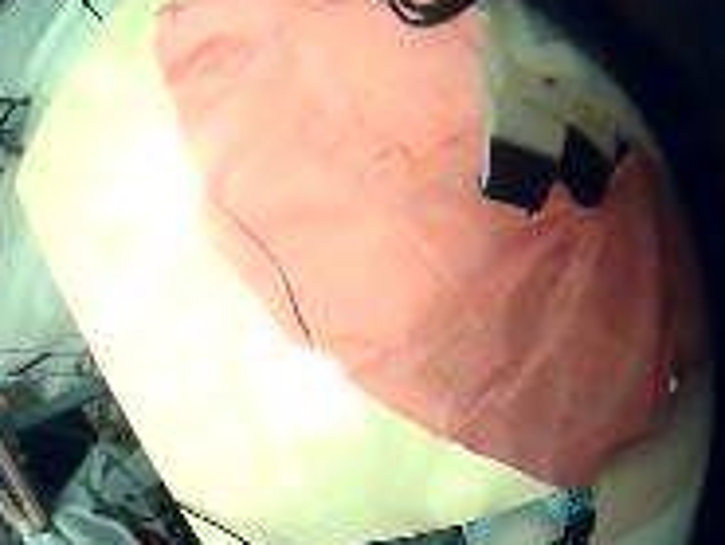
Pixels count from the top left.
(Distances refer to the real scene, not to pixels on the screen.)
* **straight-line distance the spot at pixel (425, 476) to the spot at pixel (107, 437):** 120 centimetres
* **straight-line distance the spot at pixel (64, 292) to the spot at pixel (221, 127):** 36 centimetres
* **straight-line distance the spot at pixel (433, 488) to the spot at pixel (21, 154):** 271 centimetres
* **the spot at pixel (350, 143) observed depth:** 20 centimetres
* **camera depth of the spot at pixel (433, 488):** 25 centimetres
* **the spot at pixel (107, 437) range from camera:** 71 centimetres
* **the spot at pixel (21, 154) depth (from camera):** 118 centimetres
